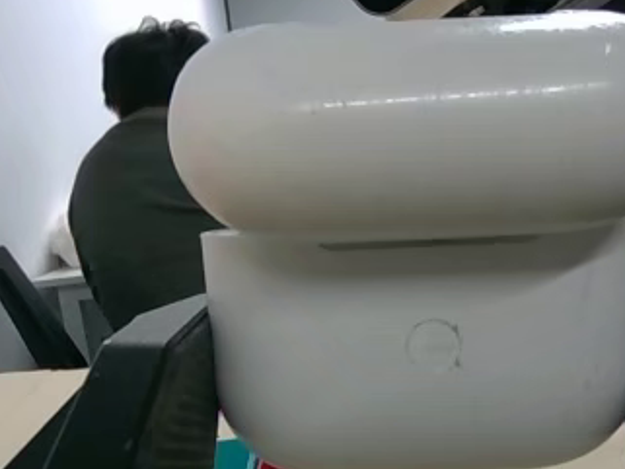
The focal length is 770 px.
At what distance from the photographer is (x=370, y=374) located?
8.5 cm

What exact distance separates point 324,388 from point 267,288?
0.01 meters

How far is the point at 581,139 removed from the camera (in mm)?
72

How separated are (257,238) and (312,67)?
2.0cm

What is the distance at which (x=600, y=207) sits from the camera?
76mm

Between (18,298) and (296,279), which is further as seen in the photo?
(18,298)

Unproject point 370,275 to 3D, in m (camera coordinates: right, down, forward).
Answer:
(0.006, 0.005, 0.085)

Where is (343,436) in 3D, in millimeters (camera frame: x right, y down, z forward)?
(3, 23, 87)

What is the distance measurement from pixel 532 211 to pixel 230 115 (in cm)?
3.2

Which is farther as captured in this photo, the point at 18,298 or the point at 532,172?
the point at 18,298

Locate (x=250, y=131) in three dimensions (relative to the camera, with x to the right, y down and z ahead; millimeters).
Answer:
(-6, -10, 76)

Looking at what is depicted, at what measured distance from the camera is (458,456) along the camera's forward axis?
0.09m

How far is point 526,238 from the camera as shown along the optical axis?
0.08 meters

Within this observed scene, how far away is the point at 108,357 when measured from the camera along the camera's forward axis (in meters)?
0.08

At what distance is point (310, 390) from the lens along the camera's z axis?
87mm

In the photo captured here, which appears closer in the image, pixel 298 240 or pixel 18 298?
pixel 298 240

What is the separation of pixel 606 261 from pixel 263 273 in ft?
0.12

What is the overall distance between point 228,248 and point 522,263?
0.109 feet

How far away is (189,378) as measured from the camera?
0.277ft

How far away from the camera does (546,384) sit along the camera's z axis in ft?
0.27

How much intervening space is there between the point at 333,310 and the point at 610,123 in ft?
0.12
